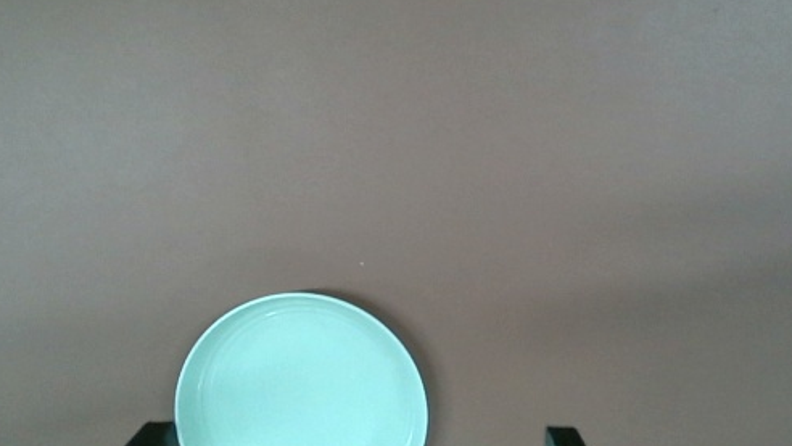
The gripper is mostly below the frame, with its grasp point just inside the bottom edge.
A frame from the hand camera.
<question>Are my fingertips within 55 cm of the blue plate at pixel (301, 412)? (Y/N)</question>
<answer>Y</answer>
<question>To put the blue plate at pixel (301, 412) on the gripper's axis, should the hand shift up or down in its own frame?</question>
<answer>down</answer>
